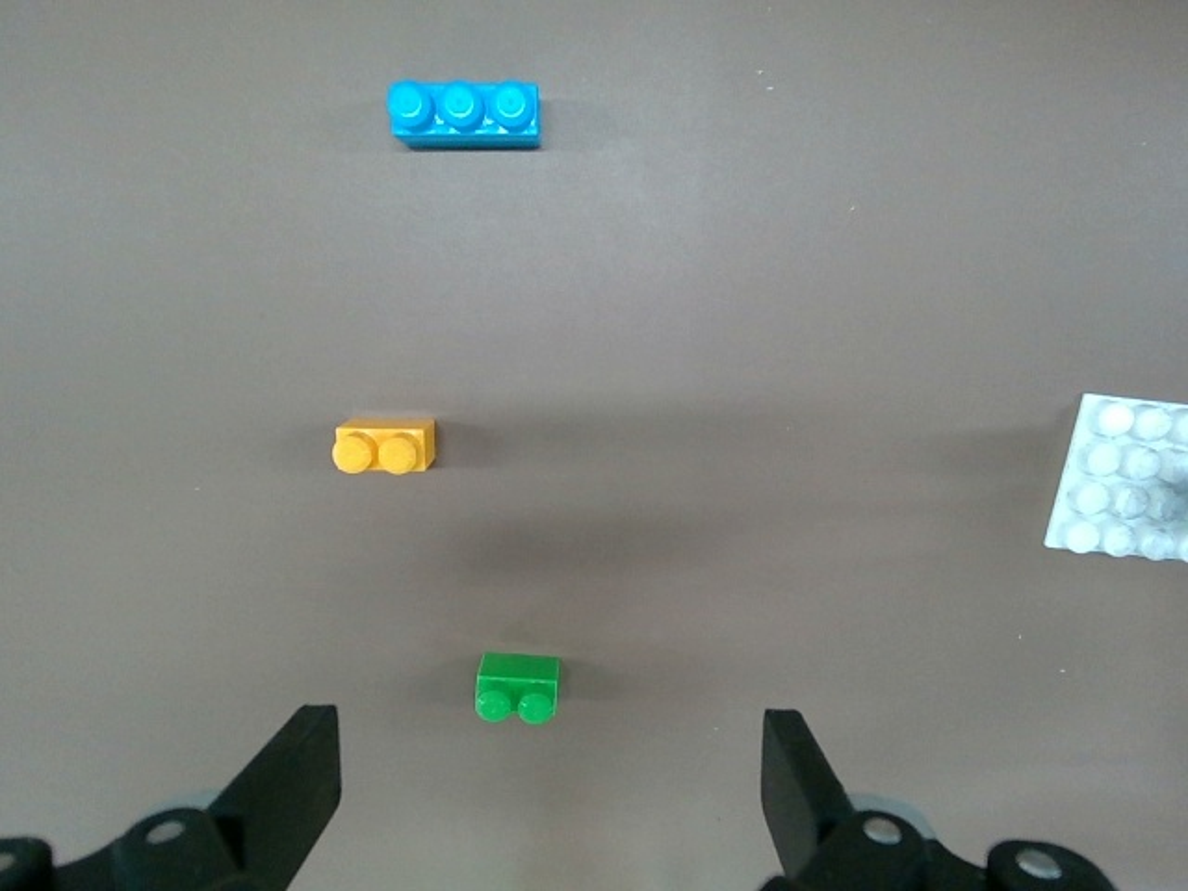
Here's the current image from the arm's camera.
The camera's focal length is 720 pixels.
Turn the image upside down: which of the yellow block at x=368, y=444 or the green two-stud brick at x=513, y=682 would now appear higher?
the green two-stud brick
If you swept your eyes up from the bottom edge of the picture, which of the green two-stud brick at x=513, y=682 or the yellow block at x=368, y=444 would you come to first?
the green two-stud brick
